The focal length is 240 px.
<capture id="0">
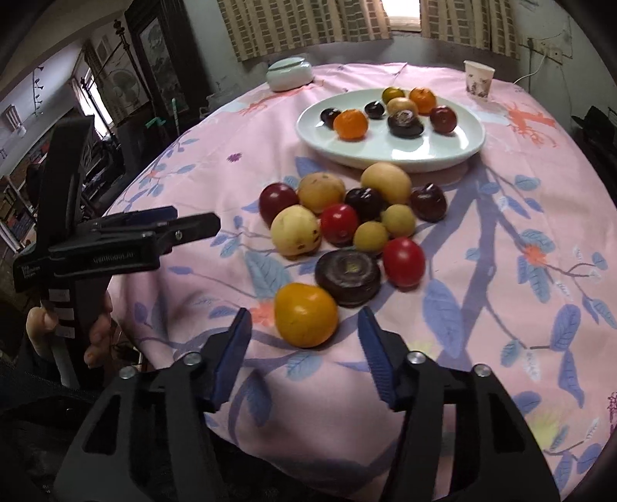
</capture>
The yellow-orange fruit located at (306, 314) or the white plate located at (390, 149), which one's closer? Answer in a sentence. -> It's the yellow-orange fruit.
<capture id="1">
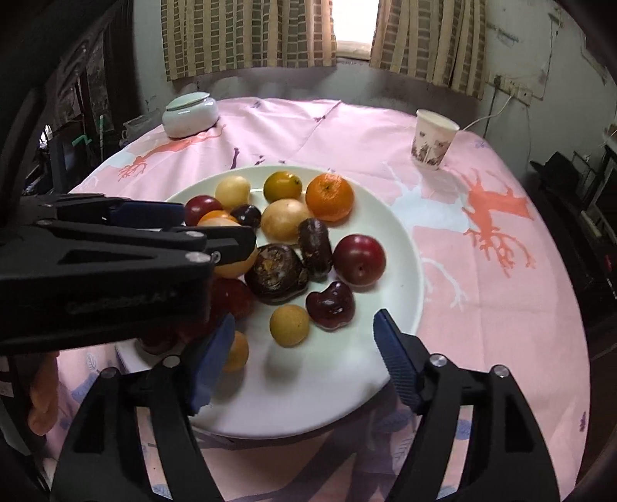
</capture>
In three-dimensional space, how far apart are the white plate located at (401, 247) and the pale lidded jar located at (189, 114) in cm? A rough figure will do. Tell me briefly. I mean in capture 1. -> roughly 49 centimetres
